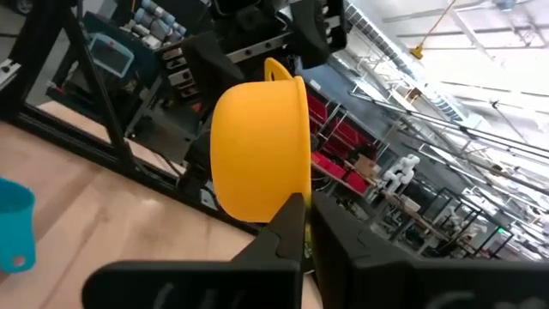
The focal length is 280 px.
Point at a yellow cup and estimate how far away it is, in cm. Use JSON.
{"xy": [260, 155], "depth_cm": 10.9}
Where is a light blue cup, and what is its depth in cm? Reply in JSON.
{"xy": [18, 251], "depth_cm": 28.7}
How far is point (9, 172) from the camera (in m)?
0.398
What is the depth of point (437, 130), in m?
4.892
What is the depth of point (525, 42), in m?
2.859
